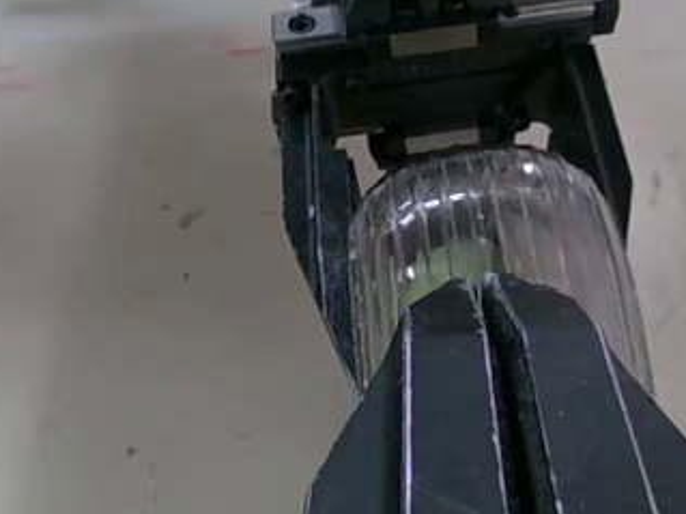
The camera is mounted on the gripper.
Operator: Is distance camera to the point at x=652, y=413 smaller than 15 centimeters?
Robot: Yes
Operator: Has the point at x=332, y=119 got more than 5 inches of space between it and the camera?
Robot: Yes
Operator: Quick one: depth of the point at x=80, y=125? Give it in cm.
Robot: About 29.7 centimeters
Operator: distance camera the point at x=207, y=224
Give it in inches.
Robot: About 10.4 inches
